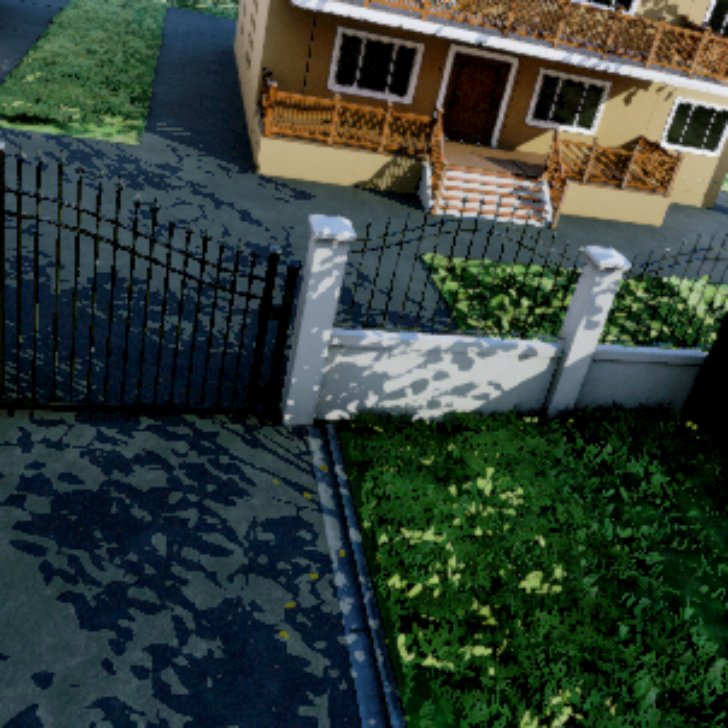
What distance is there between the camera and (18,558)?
23.6ft

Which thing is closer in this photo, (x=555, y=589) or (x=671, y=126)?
(x=555, y=589)

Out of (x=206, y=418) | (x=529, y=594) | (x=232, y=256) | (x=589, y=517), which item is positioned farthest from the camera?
(x=232, y=256)

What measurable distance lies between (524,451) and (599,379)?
157 centimetres

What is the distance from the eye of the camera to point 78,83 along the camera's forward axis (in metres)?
18.4

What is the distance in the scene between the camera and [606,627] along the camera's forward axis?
24.8 ft

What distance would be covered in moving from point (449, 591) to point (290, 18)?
1312 centimetres

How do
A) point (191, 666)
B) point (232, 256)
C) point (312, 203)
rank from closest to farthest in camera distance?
point (191, 666) → point (232, 256) → point (312, 203)

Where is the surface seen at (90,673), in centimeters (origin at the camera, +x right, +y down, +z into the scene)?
(-199, 226, 642)

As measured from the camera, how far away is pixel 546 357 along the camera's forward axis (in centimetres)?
963

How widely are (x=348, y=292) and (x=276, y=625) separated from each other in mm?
6309

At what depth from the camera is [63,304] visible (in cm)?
1061

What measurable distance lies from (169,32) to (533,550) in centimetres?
2301

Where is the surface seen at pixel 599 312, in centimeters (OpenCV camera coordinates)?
(292, -66, 922)

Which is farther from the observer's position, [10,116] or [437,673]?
[10,116]

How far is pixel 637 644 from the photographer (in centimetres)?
704

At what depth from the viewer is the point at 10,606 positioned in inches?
267

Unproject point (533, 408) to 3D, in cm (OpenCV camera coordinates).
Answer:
(227, 55, 1008)

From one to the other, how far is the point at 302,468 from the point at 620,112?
568 inches

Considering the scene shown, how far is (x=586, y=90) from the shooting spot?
18174mm

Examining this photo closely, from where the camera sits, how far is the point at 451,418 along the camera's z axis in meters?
9.91

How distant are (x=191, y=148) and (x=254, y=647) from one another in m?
12.2

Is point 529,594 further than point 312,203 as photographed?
No
